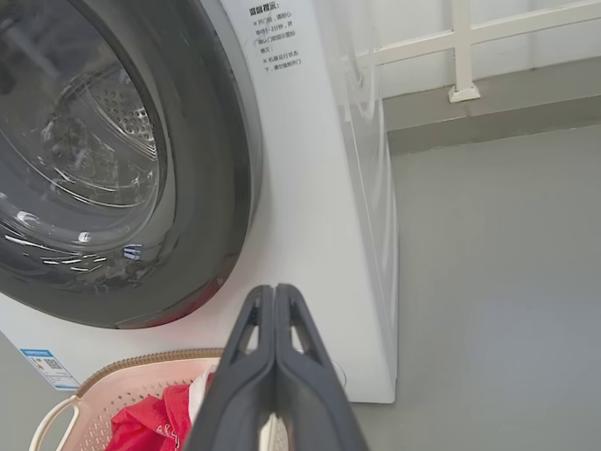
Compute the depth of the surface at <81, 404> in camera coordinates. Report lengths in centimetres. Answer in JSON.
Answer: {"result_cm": 50.6}
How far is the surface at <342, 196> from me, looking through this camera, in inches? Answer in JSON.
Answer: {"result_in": 14.2}
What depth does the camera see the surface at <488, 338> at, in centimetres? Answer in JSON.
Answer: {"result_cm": 57.7}
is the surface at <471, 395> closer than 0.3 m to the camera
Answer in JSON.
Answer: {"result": false}
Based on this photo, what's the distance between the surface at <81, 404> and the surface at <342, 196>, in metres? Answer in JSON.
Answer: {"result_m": 0.416}
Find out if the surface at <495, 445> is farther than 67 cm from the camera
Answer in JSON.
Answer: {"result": false}
